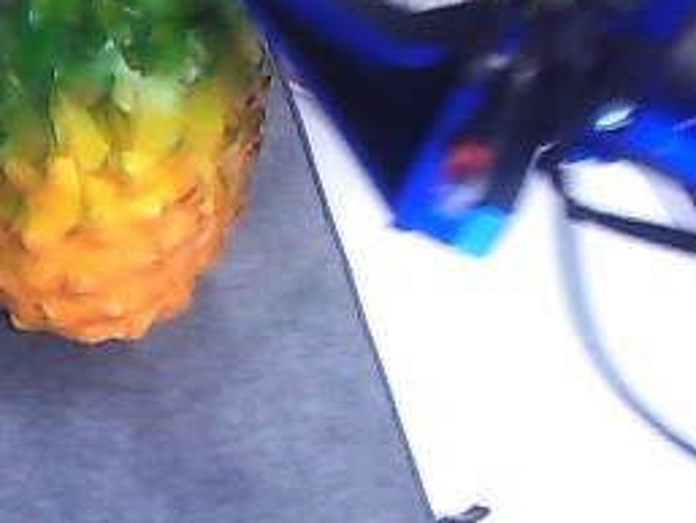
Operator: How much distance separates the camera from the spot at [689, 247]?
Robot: It's about 62.5cm away.
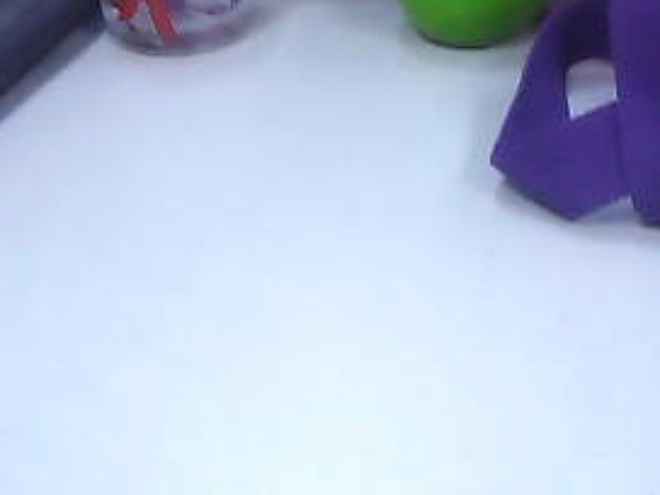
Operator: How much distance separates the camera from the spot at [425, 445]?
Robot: It's about 30.0cm away.
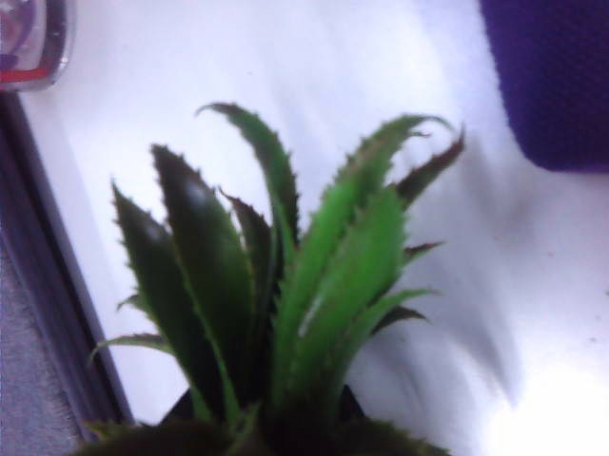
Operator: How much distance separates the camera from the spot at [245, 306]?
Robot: It's about 8.0cm away.
